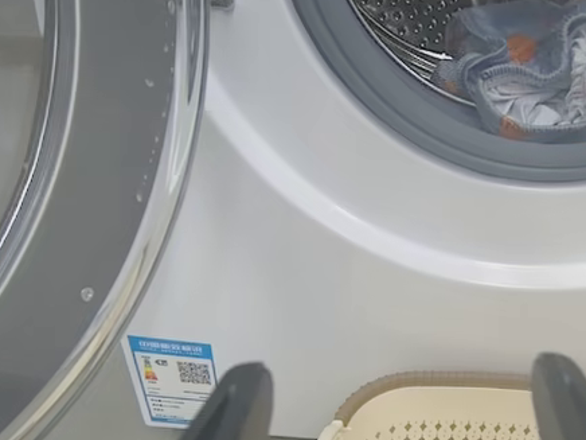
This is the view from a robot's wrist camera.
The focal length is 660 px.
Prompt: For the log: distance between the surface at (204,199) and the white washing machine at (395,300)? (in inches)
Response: 5.6 inches.

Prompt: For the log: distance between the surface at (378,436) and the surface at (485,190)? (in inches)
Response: 7.9 inches.

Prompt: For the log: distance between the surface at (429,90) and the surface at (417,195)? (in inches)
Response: 2.6 inches.

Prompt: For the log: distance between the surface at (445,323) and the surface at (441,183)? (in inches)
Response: 4.2 inches.

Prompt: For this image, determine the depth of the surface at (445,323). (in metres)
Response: 0.455 metres.

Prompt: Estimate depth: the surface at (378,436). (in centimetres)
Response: 47.4 centimetres.

